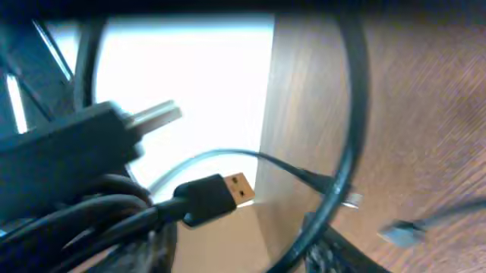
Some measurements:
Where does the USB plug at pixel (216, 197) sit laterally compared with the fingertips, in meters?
left 0.010 m
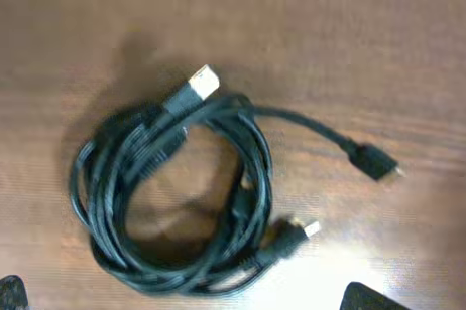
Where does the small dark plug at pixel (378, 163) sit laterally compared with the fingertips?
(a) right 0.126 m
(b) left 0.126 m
(a)
